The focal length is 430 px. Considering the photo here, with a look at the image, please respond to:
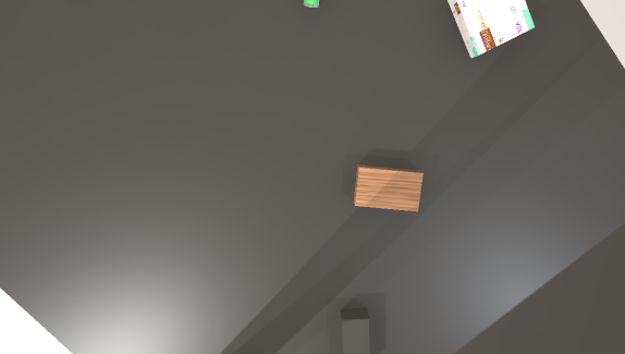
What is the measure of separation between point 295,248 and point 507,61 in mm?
289

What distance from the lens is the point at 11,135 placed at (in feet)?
1.493

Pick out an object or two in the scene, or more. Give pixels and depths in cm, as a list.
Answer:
- block (388, 187): 42.6 cm
- box (490, 10): 39.8 cm

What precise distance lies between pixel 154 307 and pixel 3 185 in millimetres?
191

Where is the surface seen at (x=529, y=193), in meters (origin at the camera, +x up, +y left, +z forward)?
(-0.018, -0.233, 0.443)

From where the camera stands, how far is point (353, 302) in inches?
18.38

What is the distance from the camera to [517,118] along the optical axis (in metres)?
0.433

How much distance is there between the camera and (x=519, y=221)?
1.469 ft

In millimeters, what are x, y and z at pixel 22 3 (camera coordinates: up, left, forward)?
(159, 266, 438)

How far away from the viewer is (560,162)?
43.8 centimetres

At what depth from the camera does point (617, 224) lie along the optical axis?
44.4 centimetres

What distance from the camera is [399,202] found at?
0.428m

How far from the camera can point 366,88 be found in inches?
17.14
